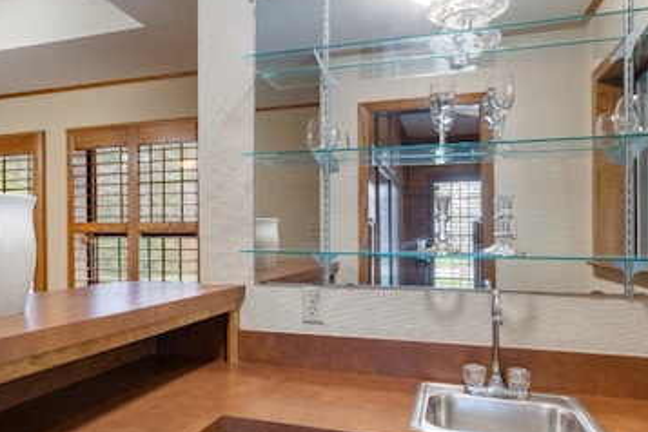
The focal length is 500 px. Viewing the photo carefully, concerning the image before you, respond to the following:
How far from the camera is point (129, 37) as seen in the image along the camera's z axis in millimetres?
2998

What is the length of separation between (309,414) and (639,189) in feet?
3.67

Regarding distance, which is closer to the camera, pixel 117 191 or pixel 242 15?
pixel 242 15

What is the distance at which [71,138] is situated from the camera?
3986 mm

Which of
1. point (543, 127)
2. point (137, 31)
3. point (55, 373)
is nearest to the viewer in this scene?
point (55, 373)

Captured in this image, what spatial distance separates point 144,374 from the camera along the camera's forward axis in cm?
150

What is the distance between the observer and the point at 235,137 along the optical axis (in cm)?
176

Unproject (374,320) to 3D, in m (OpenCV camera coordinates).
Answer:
(0.15, 0.34, 1.59)

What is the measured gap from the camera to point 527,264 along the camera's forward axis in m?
1.53

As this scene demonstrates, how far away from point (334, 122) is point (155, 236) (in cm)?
251

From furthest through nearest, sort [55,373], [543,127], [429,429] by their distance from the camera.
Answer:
[543,127]
[55,373]
[429,429]

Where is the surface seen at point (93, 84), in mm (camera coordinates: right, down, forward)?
(-1871, -1051, 3953)

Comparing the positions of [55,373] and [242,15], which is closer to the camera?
[55,373]

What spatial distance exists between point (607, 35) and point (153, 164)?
10.3ft

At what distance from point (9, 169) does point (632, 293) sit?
14.7 ft

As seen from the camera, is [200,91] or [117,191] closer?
[200,91]

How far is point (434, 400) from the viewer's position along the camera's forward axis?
4.52 ft

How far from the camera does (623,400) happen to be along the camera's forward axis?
1.36 metres

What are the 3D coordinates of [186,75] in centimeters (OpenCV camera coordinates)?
(-108, -107, 383)

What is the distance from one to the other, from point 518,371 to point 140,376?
1101 millimetres

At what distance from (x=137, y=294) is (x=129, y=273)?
103 inches

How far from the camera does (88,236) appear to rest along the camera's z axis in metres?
3.92

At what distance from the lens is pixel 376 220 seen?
1.68 metres
